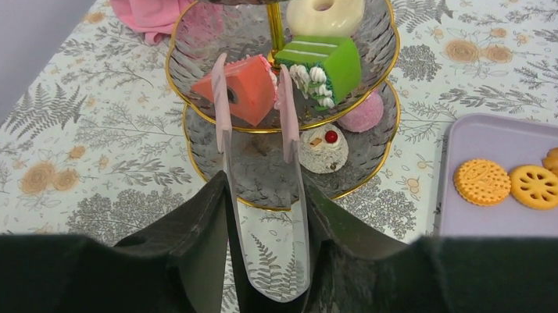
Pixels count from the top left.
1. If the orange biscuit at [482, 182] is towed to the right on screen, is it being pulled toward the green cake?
no
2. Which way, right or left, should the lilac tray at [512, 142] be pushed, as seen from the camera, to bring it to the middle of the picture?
left
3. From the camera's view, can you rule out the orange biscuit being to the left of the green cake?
yes
